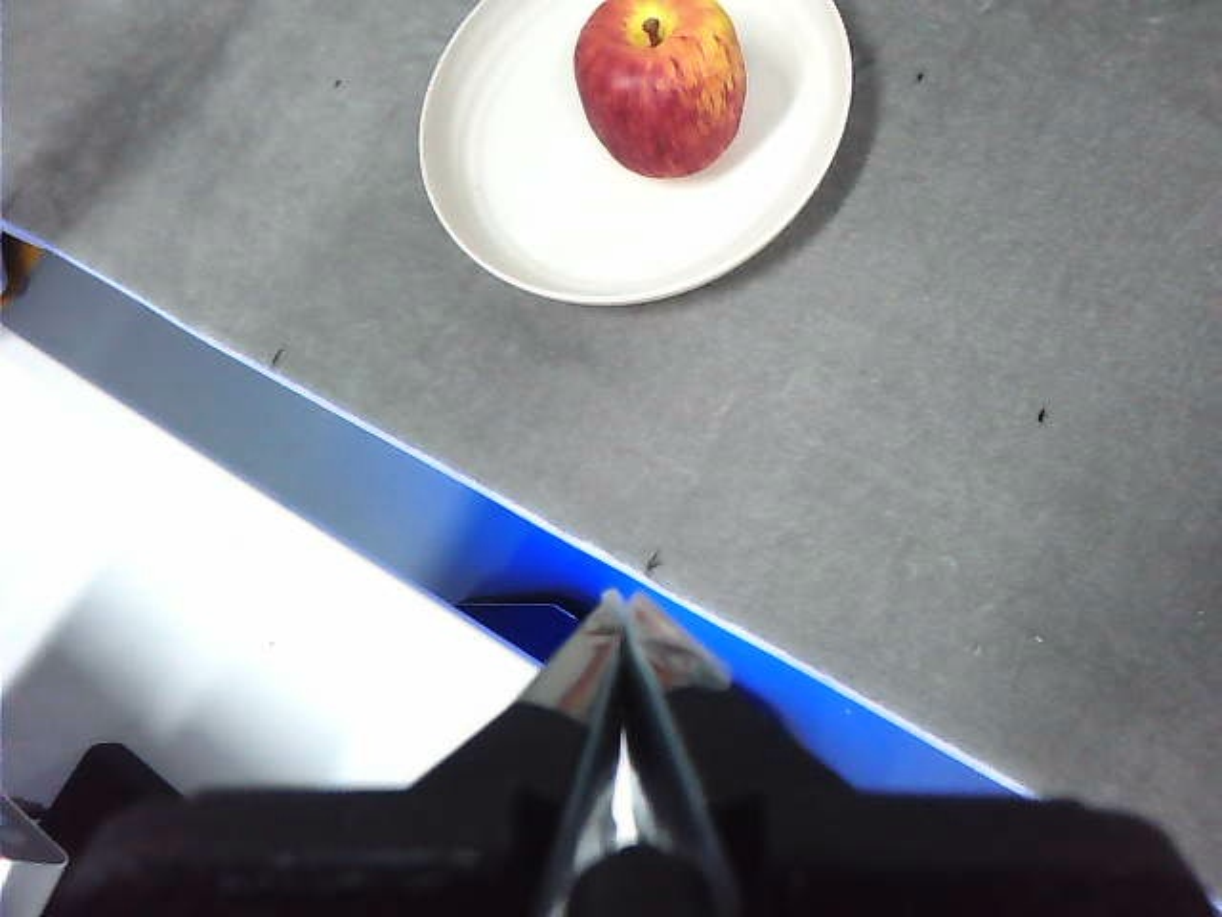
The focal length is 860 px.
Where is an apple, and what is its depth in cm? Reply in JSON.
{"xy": [659, 67], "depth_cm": 33.6}
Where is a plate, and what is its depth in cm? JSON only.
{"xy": [527, 191], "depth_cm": 41.5}
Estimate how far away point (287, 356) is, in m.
0.424
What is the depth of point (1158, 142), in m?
0.350
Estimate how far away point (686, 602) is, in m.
0.348
